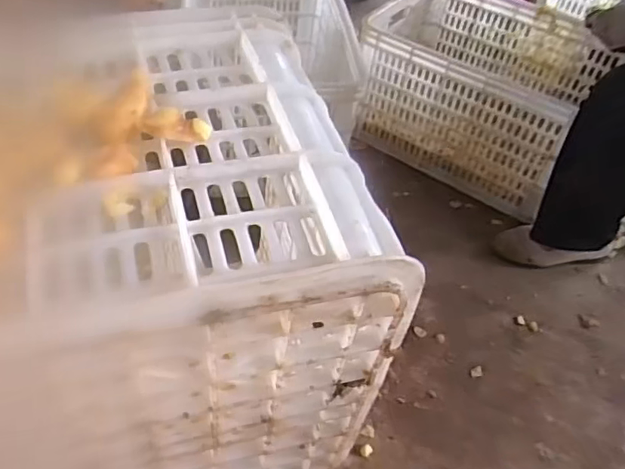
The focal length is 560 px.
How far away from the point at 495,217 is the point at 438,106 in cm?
24.5

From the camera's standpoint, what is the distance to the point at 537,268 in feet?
3.609

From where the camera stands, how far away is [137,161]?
0.327 m

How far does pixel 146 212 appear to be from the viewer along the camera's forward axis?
0.316 metres

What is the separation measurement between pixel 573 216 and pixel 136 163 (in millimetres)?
921

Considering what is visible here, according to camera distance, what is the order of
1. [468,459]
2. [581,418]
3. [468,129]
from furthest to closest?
1. [468,129]
2. [581,418]
3. [468,459]

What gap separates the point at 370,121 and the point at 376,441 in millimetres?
700

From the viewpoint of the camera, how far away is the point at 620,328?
1.026 meters

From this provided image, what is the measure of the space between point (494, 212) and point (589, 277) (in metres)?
0.203

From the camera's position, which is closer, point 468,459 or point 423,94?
point 468,459

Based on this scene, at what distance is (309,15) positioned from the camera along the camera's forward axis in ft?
4.477

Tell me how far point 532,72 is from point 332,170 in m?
1.104

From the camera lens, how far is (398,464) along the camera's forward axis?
0.835 m

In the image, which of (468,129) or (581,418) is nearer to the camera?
(581,418)

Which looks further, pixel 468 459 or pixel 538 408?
pixel 538 408

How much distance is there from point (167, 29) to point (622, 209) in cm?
83.9

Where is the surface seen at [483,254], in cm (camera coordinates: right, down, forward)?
(32.8, 4.1, 114.3)

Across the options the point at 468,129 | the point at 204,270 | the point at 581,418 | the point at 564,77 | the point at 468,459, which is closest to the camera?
the point at 204,270

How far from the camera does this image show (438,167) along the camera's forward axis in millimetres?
1237

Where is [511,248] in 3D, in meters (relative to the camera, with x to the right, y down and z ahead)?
(0.372, 0.027, 1.122)

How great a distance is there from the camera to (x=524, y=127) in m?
1.080

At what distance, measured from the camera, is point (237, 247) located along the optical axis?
0.311m

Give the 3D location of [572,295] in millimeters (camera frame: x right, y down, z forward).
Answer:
(452, 109, 1051)
